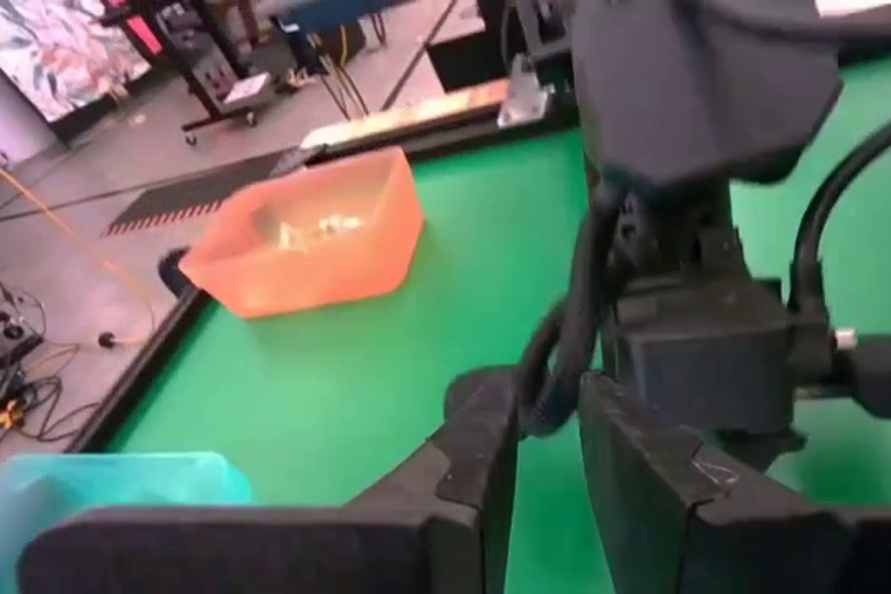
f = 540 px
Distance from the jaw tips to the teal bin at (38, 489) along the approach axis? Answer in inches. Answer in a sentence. The approach depth from the fingertips to the teal bin is about 6.7 inches.
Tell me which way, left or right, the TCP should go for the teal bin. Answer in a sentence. Compared with the jaws, the teal bin is off to the left.
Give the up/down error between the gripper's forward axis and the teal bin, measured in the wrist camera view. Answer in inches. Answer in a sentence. On the wrist cam picture, the teal bin is away from where the fingers aim, vertically, by 6.5 inches down.
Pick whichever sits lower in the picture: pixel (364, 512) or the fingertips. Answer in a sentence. Pixel (364, 512) is lower in the picture.
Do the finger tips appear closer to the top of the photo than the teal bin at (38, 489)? Yes.
